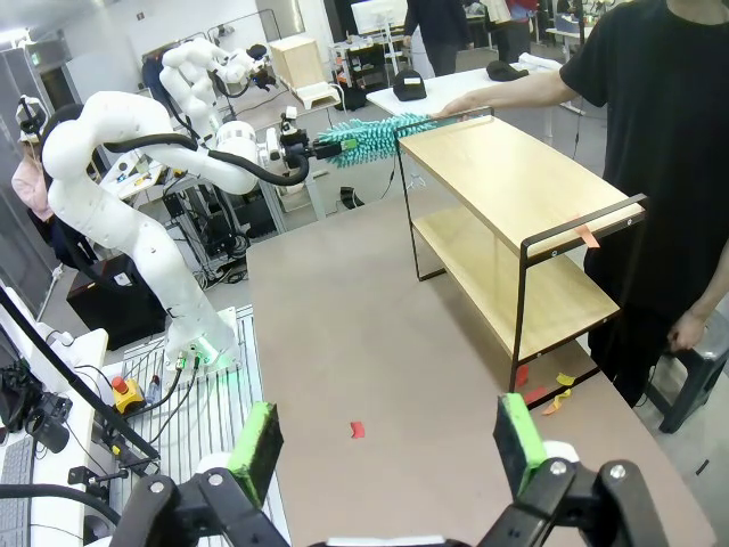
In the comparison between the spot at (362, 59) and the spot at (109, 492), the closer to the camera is the spot at (109, 492).
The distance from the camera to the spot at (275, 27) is 5.382 metres.
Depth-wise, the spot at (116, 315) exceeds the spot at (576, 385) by 1.538 metres.
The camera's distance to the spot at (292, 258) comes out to 1.101 metres.
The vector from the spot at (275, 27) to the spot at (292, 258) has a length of 5.853 metres.
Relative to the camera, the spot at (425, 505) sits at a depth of 0.556 metres.
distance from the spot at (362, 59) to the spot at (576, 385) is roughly 5.012 metres
